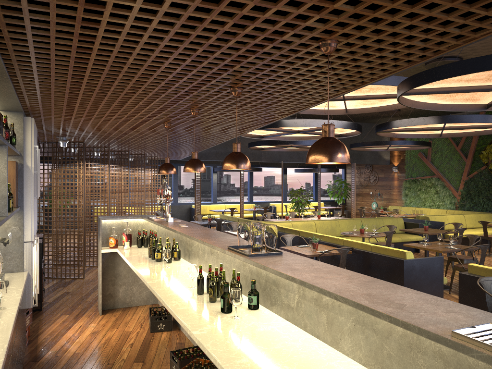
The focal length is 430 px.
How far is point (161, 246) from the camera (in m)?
5.54
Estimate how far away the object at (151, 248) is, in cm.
551.6
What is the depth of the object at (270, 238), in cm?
314.4
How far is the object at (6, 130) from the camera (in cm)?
362.0
